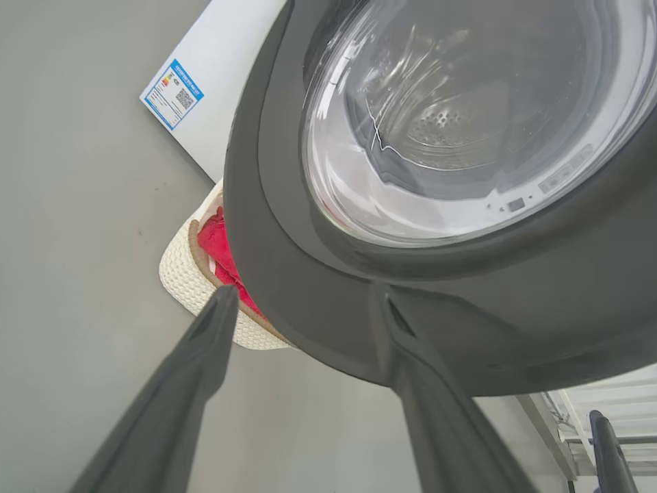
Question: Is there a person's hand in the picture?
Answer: No, there isn't.

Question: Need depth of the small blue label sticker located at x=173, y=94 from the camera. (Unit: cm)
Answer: 56.2

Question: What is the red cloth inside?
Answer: A cream woven basket.

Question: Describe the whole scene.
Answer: A front-loading washing machine with a dark round door and a clear window fills the upper right, seen at a tilt. Beside it, a cream woven basket holding red fabric sits on a plain grey floor. Two dark gripper fingers reach in from the bottom edge.

